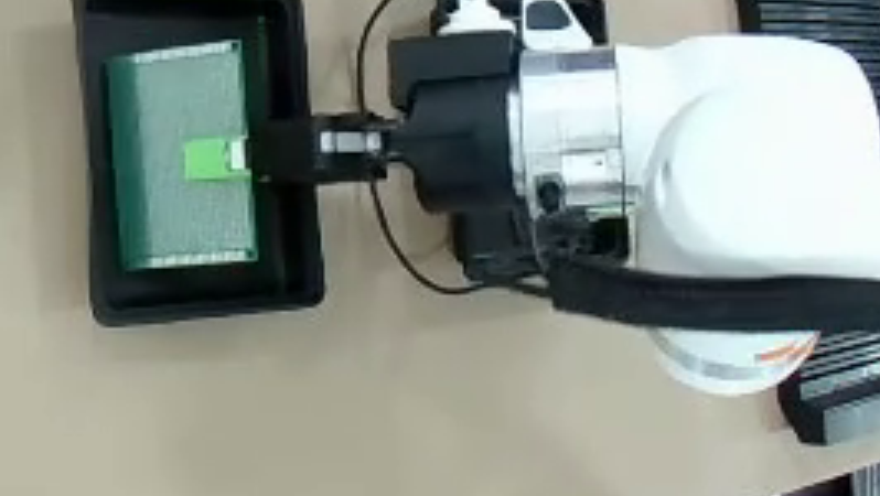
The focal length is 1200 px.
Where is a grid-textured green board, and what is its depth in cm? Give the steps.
Pixel: (173, 97)
Endpoints: (176, 48), (191, 262)
Size in the image = √((191 - 176)² + (262 - 48)²) = 215 px
Actual size ≈ 11.7 cm
Distance = focal length × actual size / size in the image = 1200 × 11.7 / 215 = 65.3 cm
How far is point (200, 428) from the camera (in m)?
0.689
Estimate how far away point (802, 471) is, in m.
0.927
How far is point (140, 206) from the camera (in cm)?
64.6
